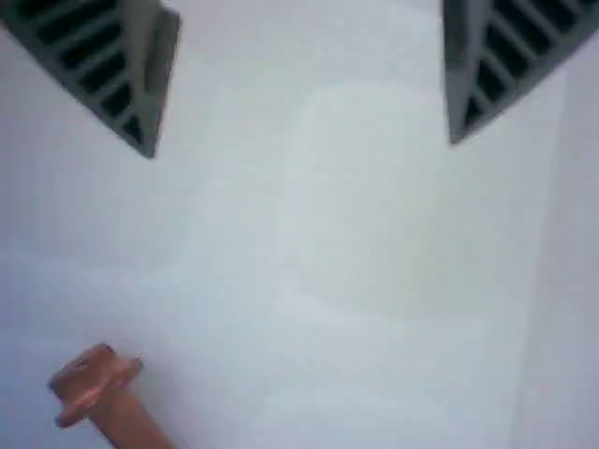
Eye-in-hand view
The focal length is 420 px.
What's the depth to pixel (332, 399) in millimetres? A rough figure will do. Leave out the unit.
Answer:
198
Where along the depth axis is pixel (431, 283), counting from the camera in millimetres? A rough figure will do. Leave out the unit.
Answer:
203
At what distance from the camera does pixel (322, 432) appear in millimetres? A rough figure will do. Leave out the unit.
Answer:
195
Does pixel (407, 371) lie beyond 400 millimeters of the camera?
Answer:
no
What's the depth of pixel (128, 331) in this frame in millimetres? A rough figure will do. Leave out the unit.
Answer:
216
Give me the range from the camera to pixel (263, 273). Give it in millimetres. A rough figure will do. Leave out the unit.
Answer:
215
